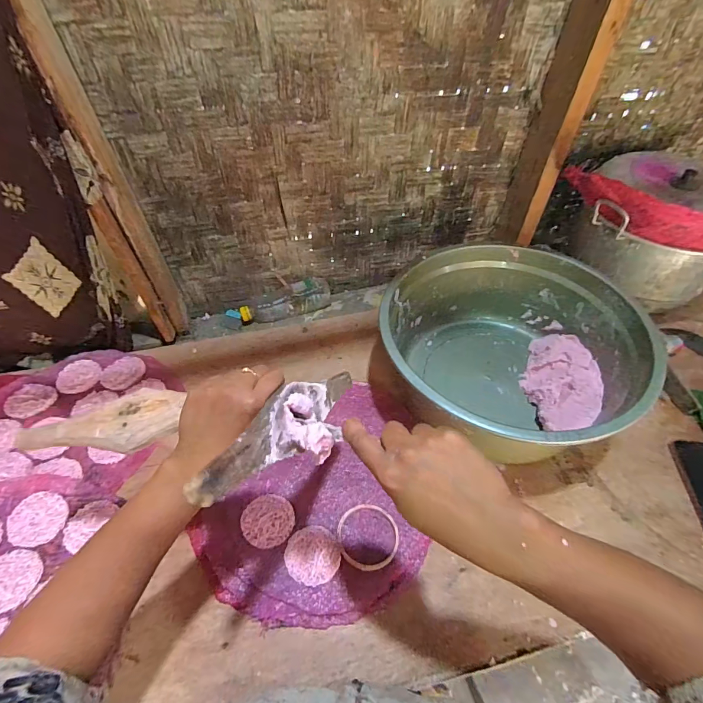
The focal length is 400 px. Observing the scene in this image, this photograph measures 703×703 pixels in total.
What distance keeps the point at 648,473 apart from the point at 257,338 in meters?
0.742

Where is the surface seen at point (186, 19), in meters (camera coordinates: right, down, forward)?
(-0.247, -0.499, 0.594)

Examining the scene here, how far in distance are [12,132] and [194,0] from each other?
320 millimetres

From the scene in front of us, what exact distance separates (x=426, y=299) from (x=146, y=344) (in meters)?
0.669

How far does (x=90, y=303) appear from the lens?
2.576ft

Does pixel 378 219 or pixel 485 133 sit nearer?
pixel 485 133

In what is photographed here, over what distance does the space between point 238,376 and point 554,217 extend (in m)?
1.016

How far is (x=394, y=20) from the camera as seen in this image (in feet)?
2.125

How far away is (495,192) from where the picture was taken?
93.8 cm

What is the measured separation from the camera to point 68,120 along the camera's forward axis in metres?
0.578

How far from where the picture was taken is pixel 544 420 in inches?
26.67

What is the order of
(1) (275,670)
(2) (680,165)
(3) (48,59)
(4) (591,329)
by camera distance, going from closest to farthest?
(1) (275,670), (3) (48,59), (4) (591,329), (2) (680,165)

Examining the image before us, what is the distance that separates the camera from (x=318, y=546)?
0.561m

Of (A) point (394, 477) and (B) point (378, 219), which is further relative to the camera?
(B) point (378, 219)

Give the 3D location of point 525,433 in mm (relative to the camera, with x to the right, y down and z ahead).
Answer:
(220, 104, 502)

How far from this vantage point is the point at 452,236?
3.327 ft

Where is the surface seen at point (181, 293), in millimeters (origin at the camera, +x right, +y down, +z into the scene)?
(-411, -140, 959)

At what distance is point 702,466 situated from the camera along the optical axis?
2.047 ft

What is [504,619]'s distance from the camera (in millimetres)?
511

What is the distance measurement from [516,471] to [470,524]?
421mm

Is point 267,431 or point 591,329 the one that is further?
point 591,329

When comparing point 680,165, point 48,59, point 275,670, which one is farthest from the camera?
point 680,165

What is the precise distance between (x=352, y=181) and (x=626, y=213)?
52.0 cm
